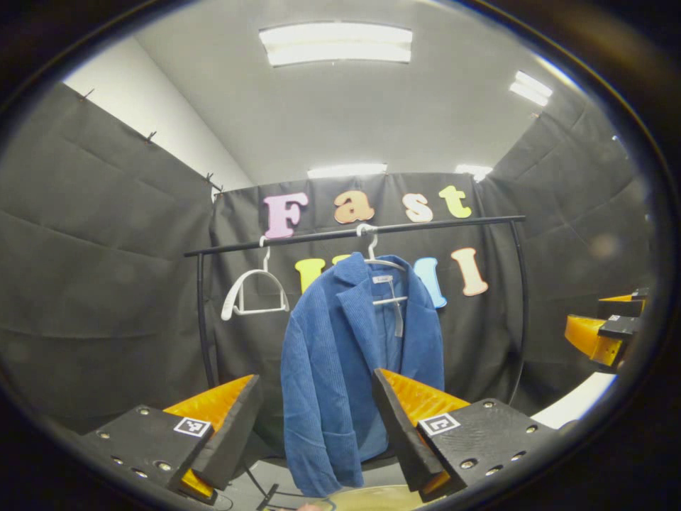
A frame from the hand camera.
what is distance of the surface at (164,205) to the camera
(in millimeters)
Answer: 902 mm.
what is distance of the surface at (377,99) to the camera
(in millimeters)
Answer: 1778 mm.
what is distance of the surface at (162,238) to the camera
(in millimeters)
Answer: 866 mm.
